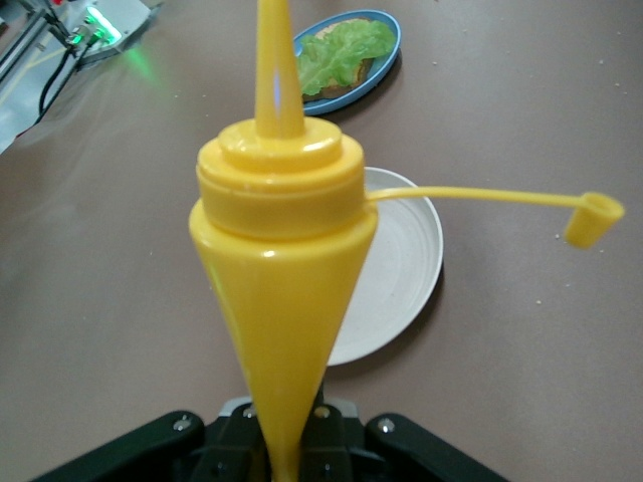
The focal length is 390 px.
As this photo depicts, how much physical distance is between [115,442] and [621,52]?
49.1cm

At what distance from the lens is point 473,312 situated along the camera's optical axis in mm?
296

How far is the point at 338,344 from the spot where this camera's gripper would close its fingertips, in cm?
15.2

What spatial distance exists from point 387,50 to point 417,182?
0.667 feet

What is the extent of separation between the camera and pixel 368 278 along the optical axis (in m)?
0.342

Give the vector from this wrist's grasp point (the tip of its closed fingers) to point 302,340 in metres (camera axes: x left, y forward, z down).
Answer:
(-0.005, -0.064, -0.034)

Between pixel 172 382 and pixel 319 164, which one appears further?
pixel 172 382

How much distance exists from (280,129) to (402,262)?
0.259 m

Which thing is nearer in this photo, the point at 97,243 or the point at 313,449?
the point at 313,449

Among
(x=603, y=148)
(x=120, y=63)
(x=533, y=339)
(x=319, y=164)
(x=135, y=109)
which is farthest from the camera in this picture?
(x=120, y=63)

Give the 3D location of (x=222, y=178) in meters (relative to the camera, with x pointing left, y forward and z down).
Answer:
(0.022, 0.086, -0.014)

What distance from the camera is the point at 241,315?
0.096 meters

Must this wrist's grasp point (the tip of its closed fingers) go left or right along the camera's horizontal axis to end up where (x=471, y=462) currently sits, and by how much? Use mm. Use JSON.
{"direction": "right", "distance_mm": 47}

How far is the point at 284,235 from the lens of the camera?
89 mm

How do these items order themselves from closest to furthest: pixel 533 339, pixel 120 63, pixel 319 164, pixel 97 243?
pixel 319 164 < pixel 533 339 < pixel 97 243 < pixel 120 63

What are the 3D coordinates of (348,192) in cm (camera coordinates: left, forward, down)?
(-0.6, 9.2, -1.2)

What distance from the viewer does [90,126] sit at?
759mm

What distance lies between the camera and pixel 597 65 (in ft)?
1.217

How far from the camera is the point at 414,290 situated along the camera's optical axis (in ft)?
1.022

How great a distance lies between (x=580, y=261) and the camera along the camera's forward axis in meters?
0.285

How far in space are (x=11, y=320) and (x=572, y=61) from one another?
0.745m

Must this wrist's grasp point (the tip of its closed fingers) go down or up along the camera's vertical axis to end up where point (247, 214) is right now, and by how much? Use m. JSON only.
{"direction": "up", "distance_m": 0.066}

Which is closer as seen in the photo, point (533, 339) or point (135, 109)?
point (533, 339)

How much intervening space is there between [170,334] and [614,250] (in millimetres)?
401

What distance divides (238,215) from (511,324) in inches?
10.15

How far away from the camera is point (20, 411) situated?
1.404 ft

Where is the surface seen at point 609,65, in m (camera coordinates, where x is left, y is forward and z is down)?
(-0.271, 0.366, -0.168)
